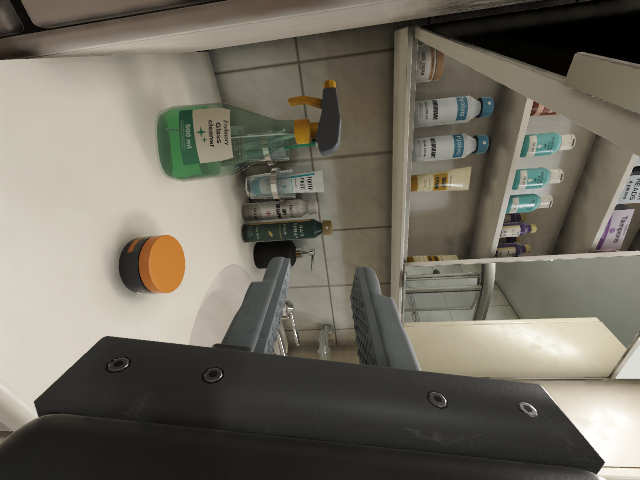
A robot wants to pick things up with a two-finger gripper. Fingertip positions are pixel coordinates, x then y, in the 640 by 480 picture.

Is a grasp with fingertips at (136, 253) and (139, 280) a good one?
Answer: No

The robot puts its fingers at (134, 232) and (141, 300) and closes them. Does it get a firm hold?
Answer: Yes

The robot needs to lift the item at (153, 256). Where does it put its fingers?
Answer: [[144, 229], [146, 301]]

